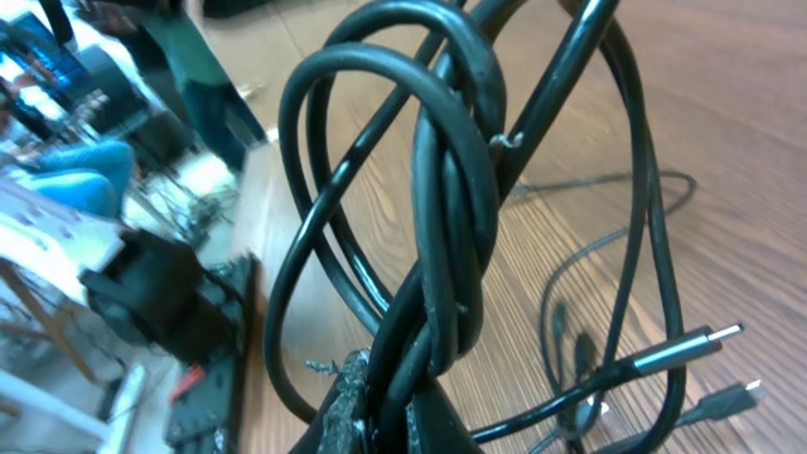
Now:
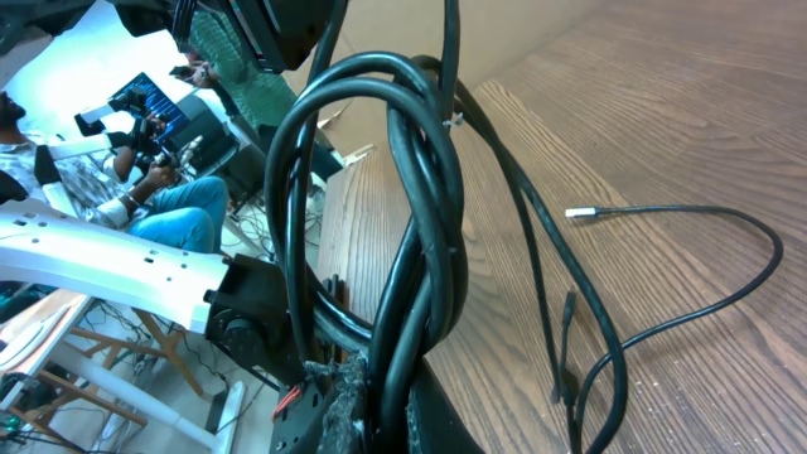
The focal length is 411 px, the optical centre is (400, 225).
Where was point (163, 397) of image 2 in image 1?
[45, 385]
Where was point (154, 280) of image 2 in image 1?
[29, 247]
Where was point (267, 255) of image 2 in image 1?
[180, 232]
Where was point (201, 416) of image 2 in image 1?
[90, 404]
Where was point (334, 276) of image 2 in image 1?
[249, 254]
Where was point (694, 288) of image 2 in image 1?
[587, 275]
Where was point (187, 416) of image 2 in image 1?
[73, 404]
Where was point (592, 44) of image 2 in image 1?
[519, 45]
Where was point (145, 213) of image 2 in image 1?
[30, 176]
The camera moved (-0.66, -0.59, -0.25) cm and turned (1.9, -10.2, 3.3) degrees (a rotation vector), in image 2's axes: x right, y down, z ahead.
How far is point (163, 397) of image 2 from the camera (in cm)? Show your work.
Match in image 1: (45, 385)
Lens distortion: small
Without the rotation = (45, 385) rotated by (-1.9, 10.2, -3.3) degrees = (162, 397)
Shift in x = 162 - 163 = -1 px, too small to triangulate
Depth ≈ 220.0 cm
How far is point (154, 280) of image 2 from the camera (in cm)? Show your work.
Match in image 1: (29, 247)
Lens distortion: small
Without the rotation = (29, 247) rotated by (-1.9, 10.2, -3.3) degrees = (146, 274)
Shift in x = 146 - 154 = -8 px, too small to triangulate
Depth ≈ 36.6 cm
